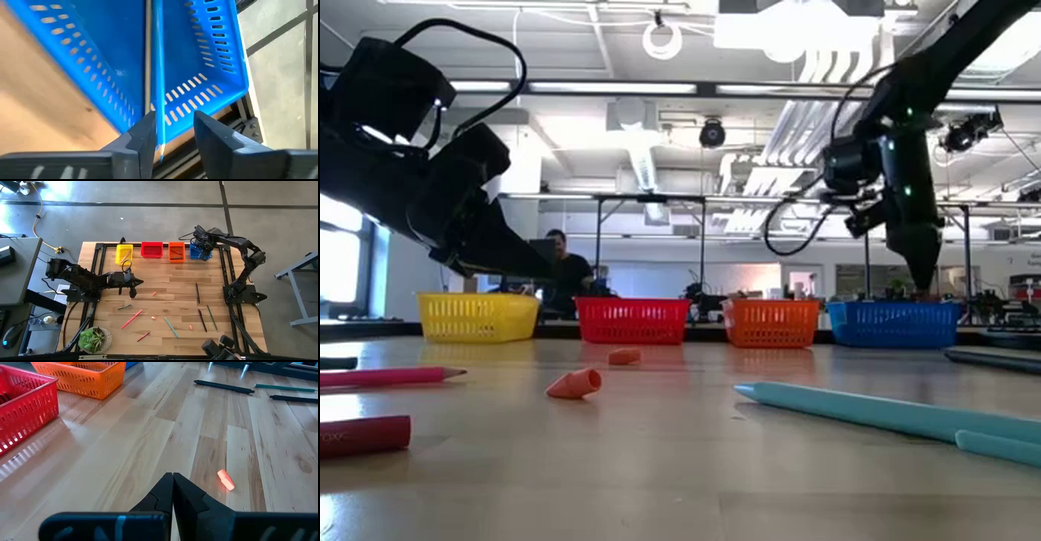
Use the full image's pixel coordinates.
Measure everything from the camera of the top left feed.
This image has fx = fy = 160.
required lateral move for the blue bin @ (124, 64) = left
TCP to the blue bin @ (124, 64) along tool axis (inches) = 2.4
